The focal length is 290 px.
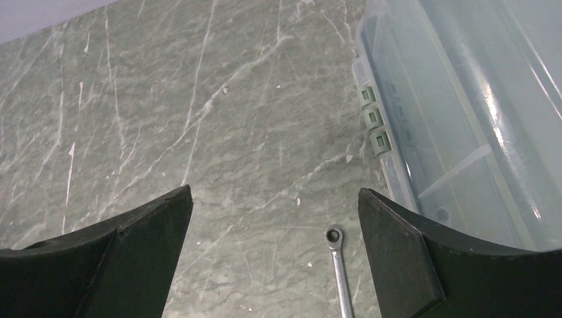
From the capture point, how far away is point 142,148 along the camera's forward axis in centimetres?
40.6

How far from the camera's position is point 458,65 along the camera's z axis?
0.121 metres

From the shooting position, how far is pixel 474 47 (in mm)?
116

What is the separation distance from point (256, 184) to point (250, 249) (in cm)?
7.4

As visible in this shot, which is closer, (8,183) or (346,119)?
(346,119)

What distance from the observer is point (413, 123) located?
0.604ft

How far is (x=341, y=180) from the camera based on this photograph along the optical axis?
12.59 inches

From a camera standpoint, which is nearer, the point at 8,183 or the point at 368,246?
the point at 368,246

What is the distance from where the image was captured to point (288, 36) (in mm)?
399

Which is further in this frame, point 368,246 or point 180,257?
point 180,257

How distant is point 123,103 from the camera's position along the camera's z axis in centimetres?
44.2

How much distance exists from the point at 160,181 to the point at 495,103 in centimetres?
37.2

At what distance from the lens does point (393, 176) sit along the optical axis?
200mm

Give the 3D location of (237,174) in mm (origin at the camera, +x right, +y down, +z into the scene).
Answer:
(-60, 21, 355)

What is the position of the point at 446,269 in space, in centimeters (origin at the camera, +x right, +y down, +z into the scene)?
(3.8, 2.6, 6.8)

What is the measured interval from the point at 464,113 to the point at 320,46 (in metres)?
0.291

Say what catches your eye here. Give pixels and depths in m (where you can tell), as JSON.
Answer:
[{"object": "clear bin", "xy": [477, 99]}, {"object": "wrench", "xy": [341, 278], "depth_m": 0.289}]

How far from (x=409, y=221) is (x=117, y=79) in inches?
19.89
